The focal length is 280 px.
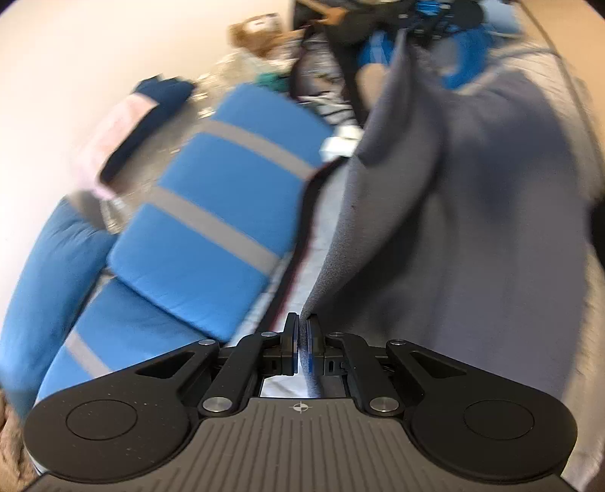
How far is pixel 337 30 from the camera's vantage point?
0.612 metres

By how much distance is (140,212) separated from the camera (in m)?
0.553

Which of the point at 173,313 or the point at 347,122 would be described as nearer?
the point at 173,313

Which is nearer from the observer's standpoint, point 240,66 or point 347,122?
point 347,122

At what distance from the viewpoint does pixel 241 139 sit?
611 millimetres

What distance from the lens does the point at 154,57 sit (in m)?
0.776

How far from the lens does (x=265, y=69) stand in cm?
72.9

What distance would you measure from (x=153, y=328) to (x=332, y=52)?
2.534 ft

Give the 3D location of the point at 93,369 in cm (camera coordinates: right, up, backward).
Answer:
(-42.8, -24.8, -41.9)

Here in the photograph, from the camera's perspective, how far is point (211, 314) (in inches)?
21.13

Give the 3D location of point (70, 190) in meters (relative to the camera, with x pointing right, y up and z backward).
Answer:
(-0.739, 0.188, -0.664)

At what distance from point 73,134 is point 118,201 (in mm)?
402

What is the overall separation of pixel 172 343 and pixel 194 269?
0.512 feet

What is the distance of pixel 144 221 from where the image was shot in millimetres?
539

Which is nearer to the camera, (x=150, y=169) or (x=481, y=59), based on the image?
(x=481, y=59)

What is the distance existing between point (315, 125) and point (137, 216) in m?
0.480

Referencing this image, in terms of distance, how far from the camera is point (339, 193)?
55.0 cm

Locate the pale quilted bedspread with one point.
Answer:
[318, 258]
